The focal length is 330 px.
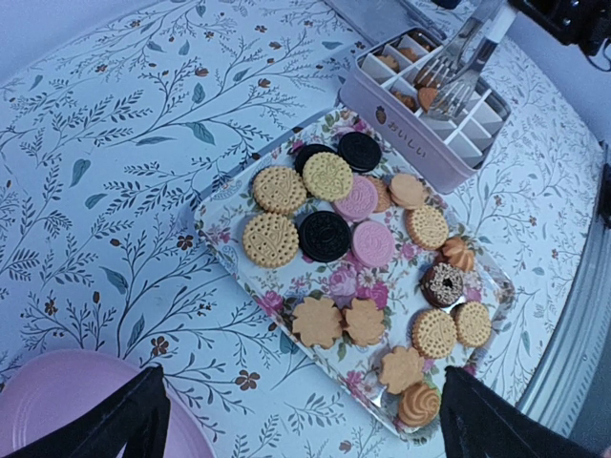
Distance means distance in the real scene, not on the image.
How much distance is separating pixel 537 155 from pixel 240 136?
1.551 ft

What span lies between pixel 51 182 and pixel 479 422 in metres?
0.357

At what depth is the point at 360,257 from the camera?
0.285m

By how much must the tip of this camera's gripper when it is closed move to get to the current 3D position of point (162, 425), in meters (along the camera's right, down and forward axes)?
(-0.046, 0.013, -0.009)

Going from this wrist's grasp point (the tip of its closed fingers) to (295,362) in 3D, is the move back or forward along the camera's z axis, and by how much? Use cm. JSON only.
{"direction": "forward", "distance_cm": 15.8}

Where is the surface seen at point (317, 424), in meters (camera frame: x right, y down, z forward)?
(0.012, 0.166, 0.237)

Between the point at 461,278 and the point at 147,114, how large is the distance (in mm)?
360

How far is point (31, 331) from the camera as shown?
7.99 inches

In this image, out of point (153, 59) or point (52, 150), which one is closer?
point (52, 150)

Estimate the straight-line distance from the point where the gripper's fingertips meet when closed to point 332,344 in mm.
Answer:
161

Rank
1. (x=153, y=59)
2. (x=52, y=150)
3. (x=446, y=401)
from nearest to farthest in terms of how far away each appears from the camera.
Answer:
(x=446, y=401), (x=52, y=150), (x=153, y=59)

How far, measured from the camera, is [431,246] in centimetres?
30.3

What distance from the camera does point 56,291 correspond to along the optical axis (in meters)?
0.222

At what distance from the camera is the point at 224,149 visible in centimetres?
30.5

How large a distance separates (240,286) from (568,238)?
0.486m

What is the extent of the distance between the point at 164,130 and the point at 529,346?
0.478 metres

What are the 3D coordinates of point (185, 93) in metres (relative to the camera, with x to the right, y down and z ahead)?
(-0.126, -0.142, 0.318)

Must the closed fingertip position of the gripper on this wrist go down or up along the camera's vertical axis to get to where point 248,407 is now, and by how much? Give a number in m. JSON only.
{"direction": "down", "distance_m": 0.095}

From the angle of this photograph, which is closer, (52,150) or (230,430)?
(230,430)

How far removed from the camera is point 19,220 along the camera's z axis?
0.230 m

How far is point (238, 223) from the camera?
0.915ft

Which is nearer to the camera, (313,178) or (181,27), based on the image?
(313,178)

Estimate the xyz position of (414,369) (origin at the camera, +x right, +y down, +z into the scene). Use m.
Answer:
(0.098, 0.126, 0.253)

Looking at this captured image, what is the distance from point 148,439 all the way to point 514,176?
1.622ft

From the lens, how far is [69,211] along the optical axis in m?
0.247

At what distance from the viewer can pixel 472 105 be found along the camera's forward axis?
1.153ft

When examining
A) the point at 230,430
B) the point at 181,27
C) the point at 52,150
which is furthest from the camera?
the point at 181,27
